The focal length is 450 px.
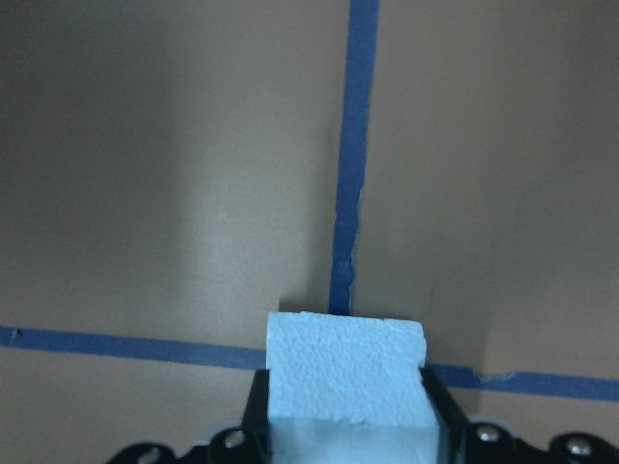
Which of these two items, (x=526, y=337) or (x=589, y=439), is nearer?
(x=589, y=439)

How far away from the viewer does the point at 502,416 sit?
0.185 meters

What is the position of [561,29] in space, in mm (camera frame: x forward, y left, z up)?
(151, -84, 68)

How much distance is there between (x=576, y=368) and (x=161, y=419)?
0.578 feet

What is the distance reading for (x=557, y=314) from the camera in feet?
0.569

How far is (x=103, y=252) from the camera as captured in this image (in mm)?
184

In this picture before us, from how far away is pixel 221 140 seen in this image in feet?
0.556

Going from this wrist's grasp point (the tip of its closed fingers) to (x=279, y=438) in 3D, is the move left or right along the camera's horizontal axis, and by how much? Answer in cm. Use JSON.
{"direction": "left", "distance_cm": 2.1}

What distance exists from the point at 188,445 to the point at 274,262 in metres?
0.096

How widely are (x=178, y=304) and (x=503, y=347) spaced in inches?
5.22

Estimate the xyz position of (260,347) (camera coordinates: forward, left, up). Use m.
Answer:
(0.188, 0.021, -0.048)

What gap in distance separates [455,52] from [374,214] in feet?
0.206

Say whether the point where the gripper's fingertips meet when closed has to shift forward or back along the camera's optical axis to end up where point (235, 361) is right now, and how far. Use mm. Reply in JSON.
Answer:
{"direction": "forward", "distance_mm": 30}

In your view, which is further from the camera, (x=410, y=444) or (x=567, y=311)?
(x=567, y=311)

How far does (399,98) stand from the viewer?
16.0cm

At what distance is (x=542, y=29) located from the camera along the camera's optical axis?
0.151 m

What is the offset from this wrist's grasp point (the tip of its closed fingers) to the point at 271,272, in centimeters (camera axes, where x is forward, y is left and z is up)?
(2.0, 2.8, 4.2)

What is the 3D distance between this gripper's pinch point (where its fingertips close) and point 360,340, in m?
0.020

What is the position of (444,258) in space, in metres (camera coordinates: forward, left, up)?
(0.172, -0.051, -0.010)

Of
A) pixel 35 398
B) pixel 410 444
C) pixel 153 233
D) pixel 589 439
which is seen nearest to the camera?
pixel 589 439

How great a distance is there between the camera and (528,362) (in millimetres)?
179

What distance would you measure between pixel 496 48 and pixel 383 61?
0.126 feet

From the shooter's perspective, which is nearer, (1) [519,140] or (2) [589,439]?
(2) [589,439]

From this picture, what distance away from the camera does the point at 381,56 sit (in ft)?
0.517

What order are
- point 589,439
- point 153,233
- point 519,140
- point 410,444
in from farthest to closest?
point 153,233
point 519,140
point 410,444
point 589,439

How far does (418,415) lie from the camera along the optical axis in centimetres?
13.3

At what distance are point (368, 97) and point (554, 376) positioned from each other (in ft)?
0.435
